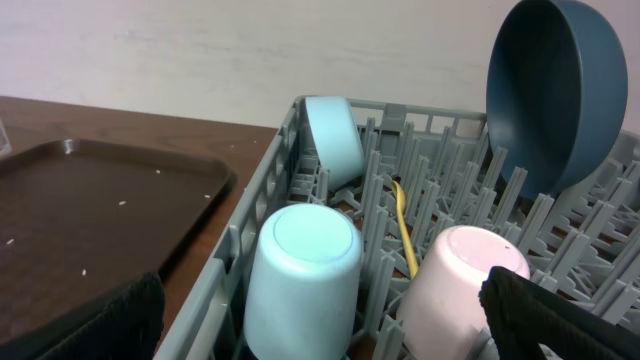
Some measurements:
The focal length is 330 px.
end effector to the yellow spoon axial - 27 centimetres
L/R of the yellow spoon w.r.t. gripper - Right
